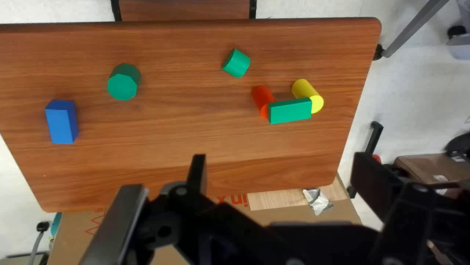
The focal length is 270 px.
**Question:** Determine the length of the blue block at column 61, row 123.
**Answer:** 66 mm

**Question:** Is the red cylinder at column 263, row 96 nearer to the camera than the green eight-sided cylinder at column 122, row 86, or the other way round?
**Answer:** The green eight-sided cylinder

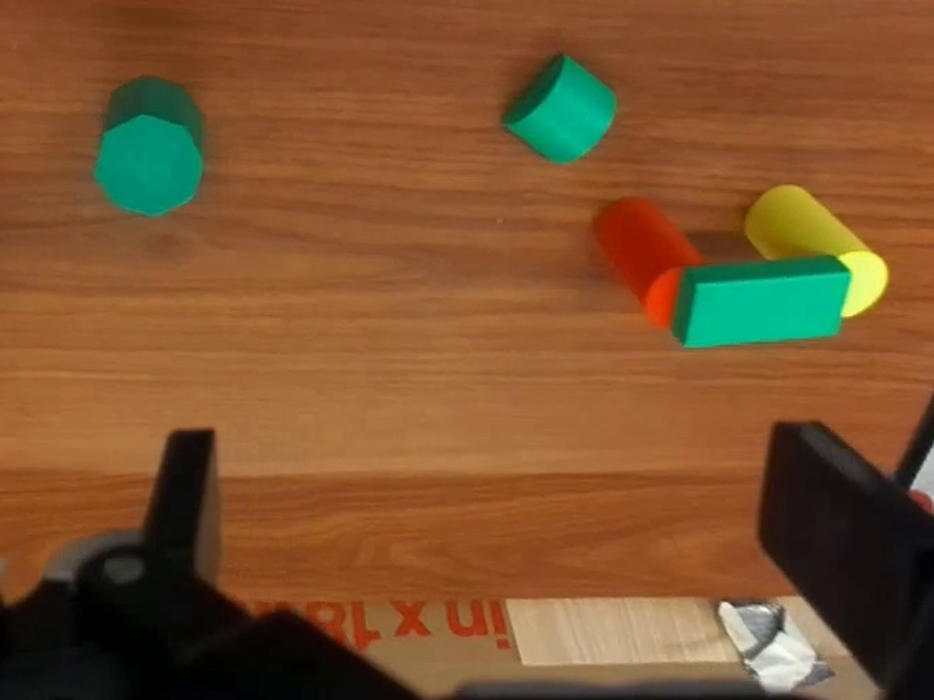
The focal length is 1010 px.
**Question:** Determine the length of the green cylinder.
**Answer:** 52 mm

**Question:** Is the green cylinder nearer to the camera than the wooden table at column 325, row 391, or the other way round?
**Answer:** The green cylinder

